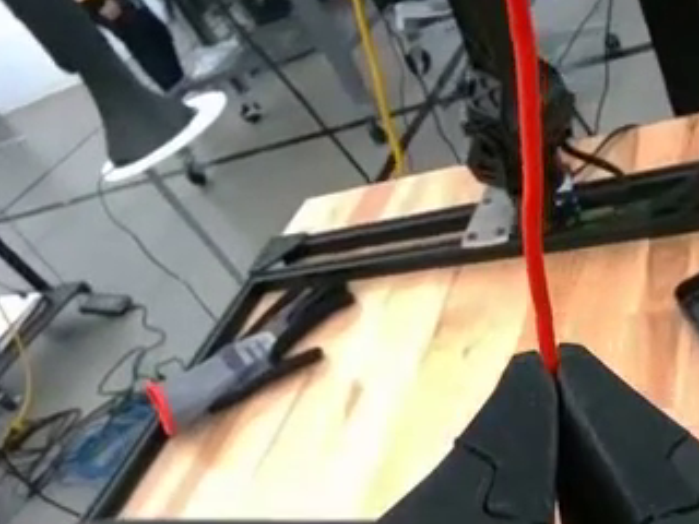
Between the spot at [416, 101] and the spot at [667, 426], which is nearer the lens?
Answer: The spot at [667, 426]
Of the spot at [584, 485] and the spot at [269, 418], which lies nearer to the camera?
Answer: The spot at [584, 485]
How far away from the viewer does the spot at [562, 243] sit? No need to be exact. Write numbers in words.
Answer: Sixty-two centimetres
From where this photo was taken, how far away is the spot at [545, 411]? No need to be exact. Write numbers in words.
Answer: Eight centimetres
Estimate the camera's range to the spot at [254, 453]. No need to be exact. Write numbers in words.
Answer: Sixty-five centimetres
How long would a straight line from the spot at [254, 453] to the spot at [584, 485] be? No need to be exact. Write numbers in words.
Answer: Sixty-one centimetres
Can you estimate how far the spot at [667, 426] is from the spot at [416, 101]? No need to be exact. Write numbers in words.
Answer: Three hundred nine centimetres
